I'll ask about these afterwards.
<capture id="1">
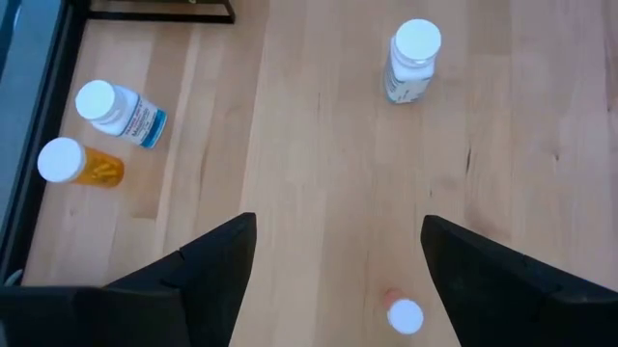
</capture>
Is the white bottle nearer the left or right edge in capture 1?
right
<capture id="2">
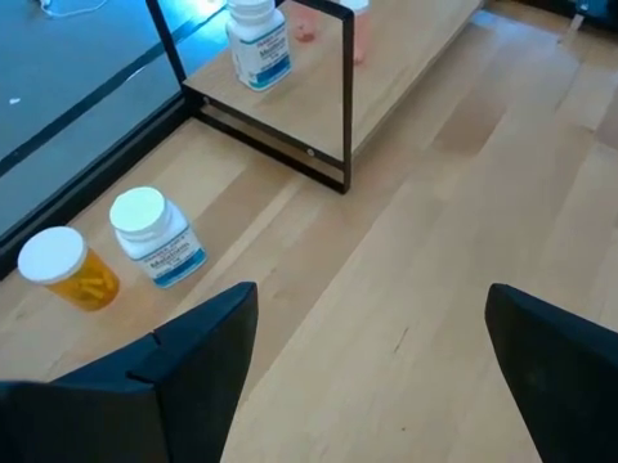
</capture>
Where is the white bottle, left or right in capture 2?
left
